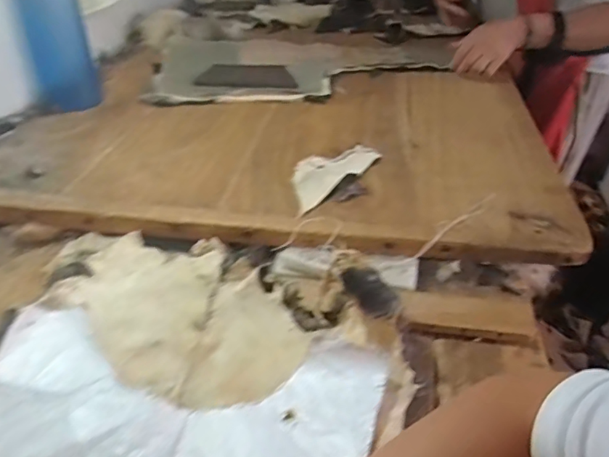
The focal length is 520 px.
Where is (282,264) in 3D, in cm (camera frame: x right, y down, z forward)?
(-2.2, 3.8, 55.7)

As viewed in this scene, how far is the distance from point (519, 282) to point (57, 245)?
513 mm

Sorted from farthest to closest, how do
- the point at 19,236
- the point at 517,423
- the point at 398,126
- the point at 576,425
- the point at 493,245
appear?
the point at 398,126 > the point at 19,236 > the point at 493,245 > the point at 517,423 > the point at 576,425

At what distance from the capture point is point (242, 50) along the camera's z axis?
101.4 centimetres

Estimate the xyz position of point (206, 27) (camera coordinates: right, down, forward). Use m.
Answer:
(-0.197, -0.411, 1.085)

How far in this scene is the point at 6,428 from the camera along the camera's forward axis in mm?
413

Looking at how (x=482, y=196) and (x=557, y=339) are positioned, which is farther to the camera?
(x=557, y=339)

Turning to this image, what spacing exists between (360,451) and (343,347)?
0.295 feet

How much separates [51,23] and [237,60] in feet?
1.07

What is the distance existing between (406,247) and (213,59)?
1.974ft

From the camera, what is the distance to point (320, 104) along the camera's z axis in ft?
2.77

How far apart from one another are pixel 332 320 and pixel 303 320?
29mm

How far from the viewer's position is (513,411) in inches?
10.57

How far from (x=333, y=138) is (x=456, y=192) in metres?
0.22

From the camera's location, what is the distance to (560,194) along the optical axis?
623 millimetres

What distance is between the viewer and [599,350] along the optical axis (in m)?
1.65

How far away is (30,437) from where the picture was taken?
0.41m

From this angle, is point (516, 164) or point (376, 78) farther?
point (376, 78)

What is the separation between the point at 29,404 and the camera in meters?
0.42

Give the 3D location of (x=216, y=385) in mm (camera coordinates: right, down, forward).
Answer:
(-73, 133, 453)

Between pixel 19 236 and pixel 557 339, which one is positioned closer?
pixel 19 236

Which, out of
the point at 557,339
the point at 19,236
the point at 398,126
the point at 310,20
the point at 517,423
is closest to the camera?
the point at 517,423

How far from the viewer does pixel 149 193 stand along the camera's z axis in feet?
2.10
